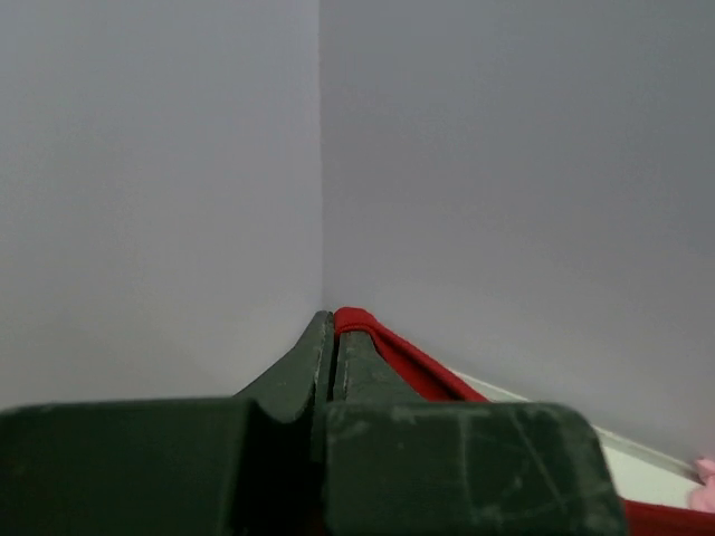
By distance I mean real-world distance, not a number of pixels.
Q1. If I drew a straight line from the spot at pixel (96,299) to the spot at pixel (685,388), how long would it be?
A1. 84.4 centimetres

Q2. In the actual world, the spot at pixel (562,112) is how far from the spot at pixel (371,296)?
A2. 48.5 centimetres

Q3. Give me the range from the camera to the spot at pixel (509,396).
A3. 85.4 centimetres

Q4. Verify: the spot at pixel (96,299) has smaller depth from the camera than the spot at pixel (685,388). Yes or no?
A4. Yes

